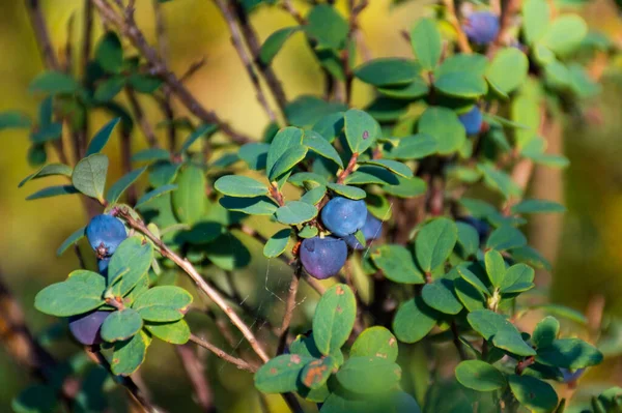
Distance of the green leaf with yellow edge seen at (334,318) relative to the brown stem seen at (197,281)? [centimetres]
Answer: 2.9 cm
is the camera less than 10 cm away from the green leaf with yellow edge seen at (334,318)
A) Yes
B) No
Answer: B
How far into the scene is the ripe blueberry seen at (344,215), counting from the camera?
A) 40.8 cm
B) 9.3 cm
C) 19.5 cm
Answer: C
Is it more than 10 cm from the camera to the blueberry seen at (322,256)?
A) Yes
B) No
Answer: A
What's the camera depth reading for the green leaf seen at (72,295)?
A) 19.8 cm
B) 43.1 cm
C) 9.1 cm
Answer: A
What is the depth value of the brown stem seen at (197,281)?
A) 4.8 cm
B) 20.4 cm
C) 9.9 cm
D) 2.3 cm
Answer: B
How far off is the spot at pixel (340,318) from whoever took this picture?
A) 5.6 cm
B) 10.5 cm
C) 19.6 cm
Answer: C
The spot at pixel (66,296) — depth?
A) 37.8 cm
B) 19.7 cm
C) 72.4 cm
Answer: B
